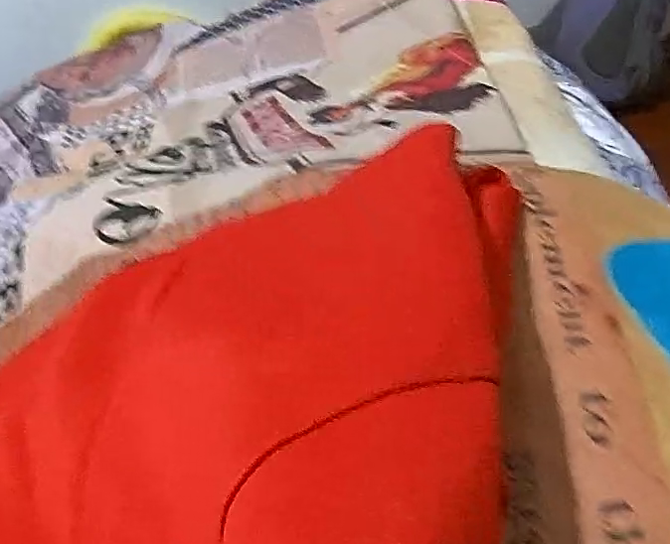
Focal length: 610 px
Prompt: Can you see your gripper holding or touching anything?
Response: No, none of my gripper is visible in the photo, so I can't see it holding or touching anything.

Prompt: Tell me if the surface at (x=603, y=95) is farther away than the surface at (x=122, y=196).
Response: yes

Prompt: Depth ordering question: the surface at (x=215, y=20) in front of the surface at (x=79, y=214) relative to the camera?
Response: no

Prompt: Which of the spot at (x=626, y=17) and the surface at (x=539, y=314) is at the greater distance from the camera?
Response: the spot at (x=626, y=17)

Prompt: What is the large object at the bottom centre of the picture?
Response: It looks like a folded piece of plain red cloth, possibly a garment.

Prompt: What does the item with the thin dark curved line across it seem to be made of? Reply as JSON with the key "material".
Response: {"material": "fabric"}

